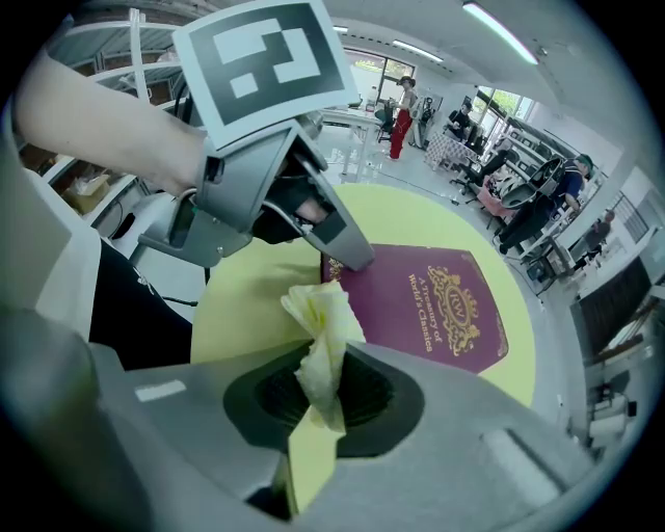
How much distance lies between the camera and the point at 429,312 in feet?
0.443

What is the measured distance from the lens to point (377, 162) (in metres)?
2.285

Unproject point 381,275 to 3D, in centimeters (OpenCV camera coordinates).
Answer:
(5.1, 1.4, 15.2)

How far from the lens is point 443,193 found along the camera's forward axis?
202.6 centimetres

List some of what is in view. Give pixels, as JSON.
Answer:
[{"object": "pale yellow cloth", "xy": [322, 326]}]

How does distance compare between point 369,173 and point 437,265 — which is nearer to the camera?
point 437,265

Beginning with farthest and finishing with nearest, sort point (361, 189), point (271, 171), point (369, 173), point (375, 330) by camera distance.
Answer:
point (369, 173) → point (361, 189) → point (375, 330) → point (271, 171)

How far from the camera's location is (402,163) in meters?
2.470

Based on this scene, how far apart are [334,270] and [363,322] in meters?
0.055

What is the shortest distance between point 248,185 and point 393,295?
145 millimetres

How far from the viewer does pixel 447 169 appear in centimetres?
286.6

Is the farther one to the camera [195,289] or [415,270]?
[195,289]

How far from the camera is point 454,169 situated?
2910mm

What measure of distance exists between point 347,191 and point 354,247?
0.216m

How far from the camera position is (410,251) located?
6.79 inches

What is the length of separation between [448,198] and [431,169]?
116.3cm

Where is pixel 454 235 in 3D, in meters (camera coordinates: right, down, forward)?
(0.268, -0.057, 0.284)

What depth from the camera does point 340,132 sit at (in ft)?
3.790
